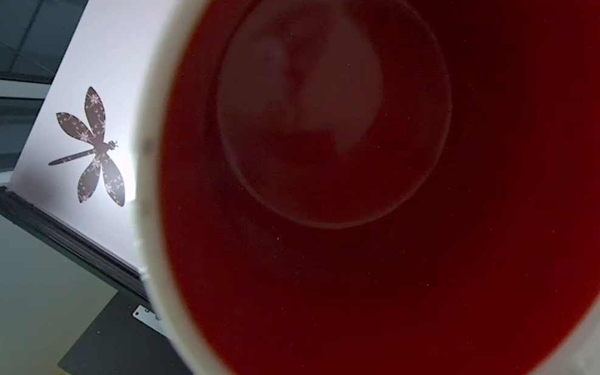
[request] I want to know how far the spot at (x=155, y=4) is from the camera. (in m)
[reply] around 0.781 meters
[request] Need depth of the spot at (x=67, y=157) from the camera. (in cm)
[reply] around 87.3 centimeters
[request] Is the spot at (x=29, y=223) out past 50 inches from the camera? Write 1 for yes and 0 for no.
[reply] 0
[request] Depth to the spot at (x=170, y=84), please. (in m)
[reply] around 0.056 meters
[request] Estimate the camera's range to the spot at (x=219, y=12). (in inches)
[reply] around 2.6 inches
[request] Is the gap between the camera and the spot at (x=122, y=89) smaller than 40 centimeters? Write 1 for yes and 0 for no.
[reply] 0
